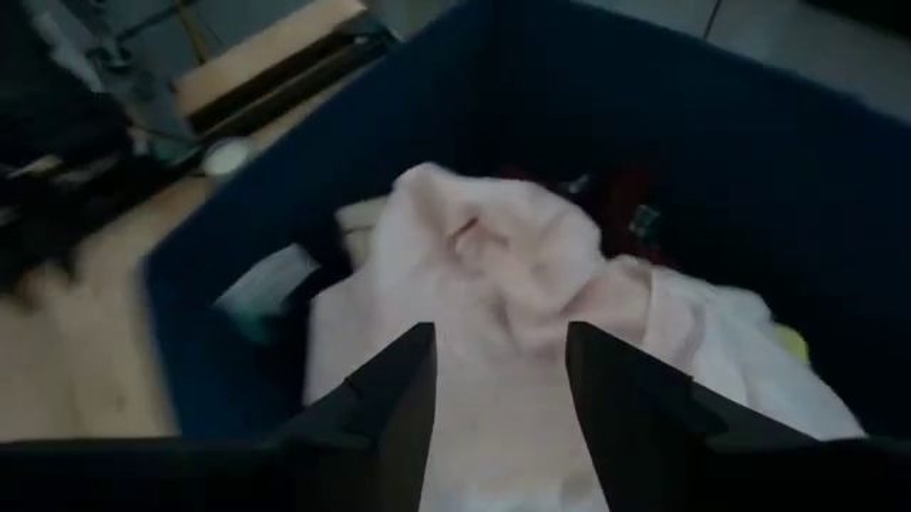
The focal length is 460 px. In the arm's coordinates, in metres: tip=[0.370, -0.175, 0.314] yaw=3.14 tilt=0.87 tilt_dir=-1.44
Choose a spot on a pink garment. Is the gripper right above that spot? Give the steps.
Pink garment: at (470, 228)
Going straight down, the gripper lands at: (517, 413)
Offset right in the picture ≈ -0.017 m
Offset up in the picture ≈ 0.087 m
Picture right, in the arm's axes = (cos(yaw), sin(yaw)) = (cos(3.14), sin(3.14)) = (-1.000, 0.002)
Picture up, in the arm's axes = (-sin(yaw), cos(yaw)) = (-0.002, -1.000)
Move = offset right × picture right + offset up × picture up = -0.017 × (-1.000, 0.002) + 0.087 × (-0.002, -1.000) = (0.017, -0.087) m
Goal = tip + move = (0.370, -0.175) + (0.017, -0.087) = (0.387, -0.262) m
Length of the move = √(0.017² + (-0.087)²) = 0.089 m
Lined up (within 0.02 m)? 0.089 ≥ 0.02, so no
